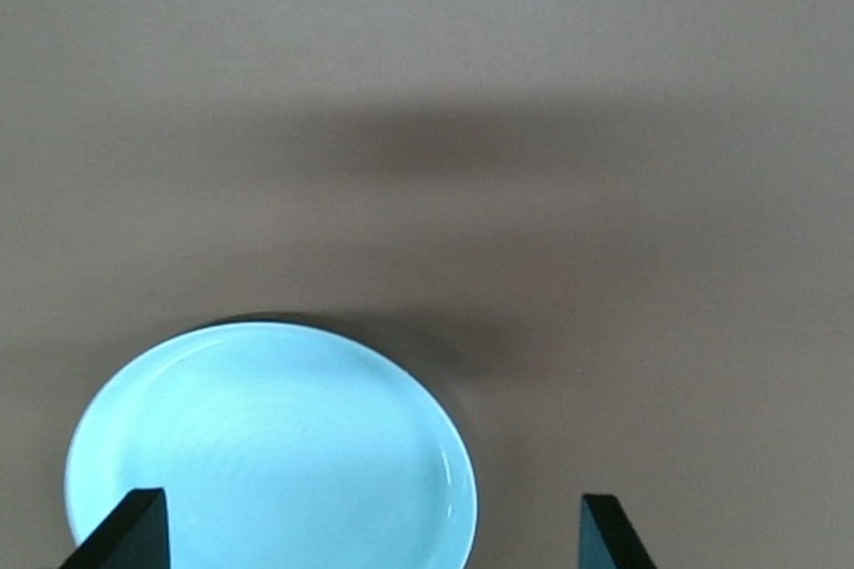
Input: How much approach distance remains between the fingertips and the plate @ 316,475?
A: 56 millimetres
B: 162 millimetres
C: 95 millimetres
Output: B
Input: Determine whether the plate @ 316,475 is positioned to the right of the gripper in the frame.
A: Yes
B: No
Output: B
